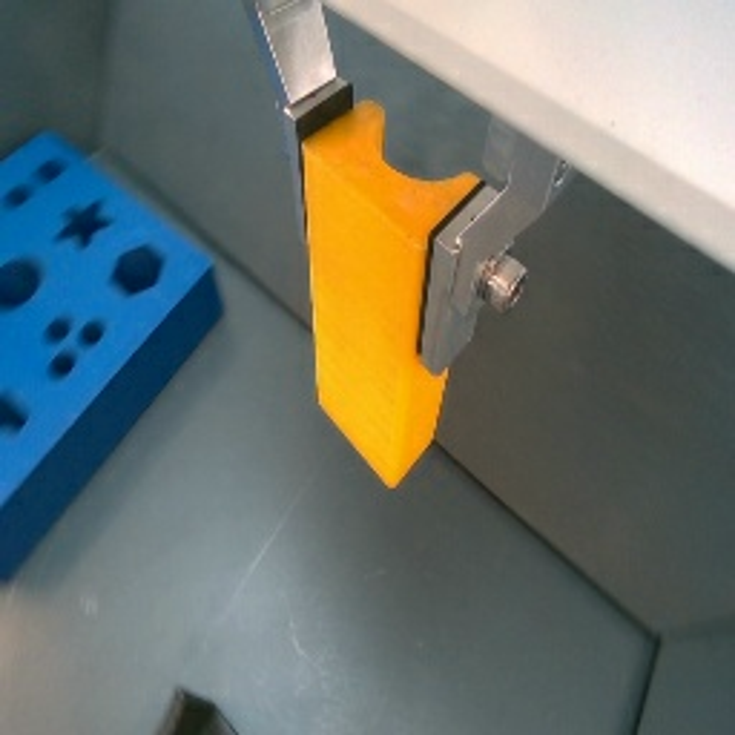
The distance of the surface at [366, 84] from the surface at [592, 434] is about 26cm.
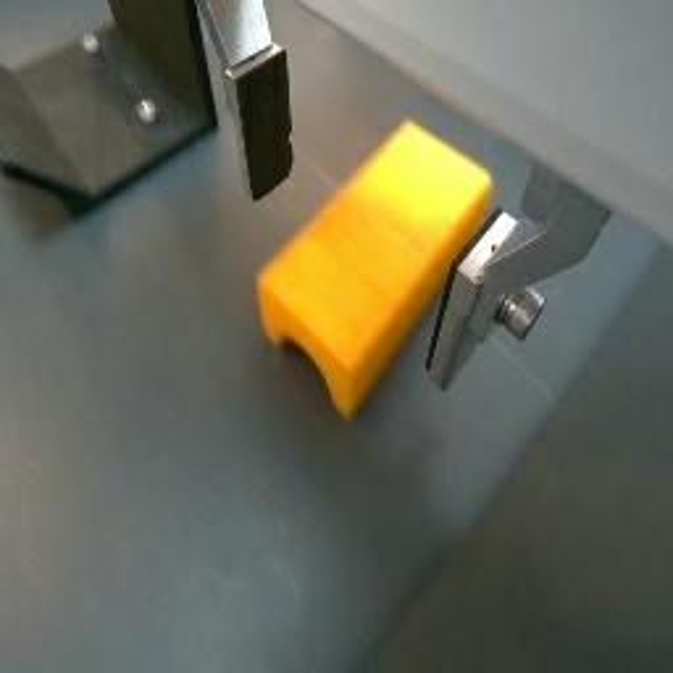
The distance of the surface at [466, 135] from the surface at [103, 153] is about 21cm.
